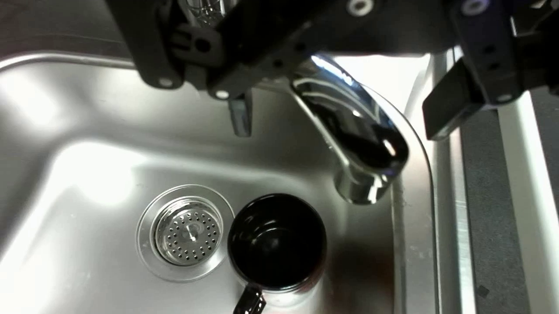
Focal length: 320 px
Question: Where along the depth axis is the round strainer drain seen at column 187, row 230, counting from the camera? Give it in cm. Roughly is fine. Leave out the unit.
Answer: 37

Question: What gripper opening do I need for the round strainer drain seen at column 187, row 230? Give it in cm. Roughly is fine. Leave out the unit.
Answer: 7

